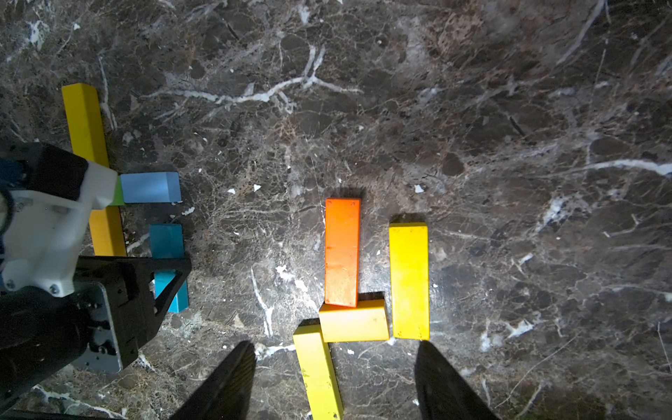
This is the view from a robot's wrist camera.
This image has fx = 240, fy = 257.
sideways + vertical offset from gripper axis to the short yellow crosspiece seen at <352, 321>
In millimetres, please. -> 16 mm to the right / 85 mm down
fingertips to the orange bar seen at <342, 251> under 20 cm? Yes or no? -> yes
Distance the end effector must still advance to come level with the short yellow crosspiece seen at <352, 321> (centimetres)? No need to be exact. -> 9 cm
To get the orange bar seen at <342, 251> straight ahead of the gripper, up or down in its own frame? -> down
